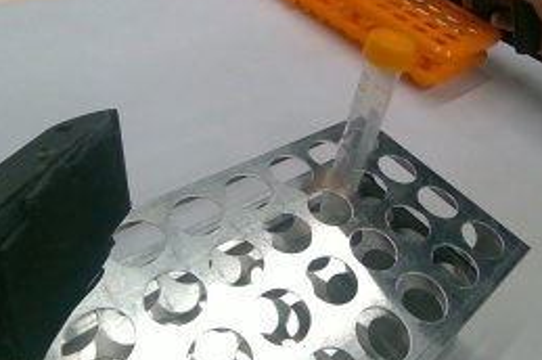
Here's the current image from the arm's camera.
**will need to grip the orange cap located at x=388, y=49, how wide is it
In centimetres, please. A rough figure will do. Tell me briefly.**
2 cm, roughly.

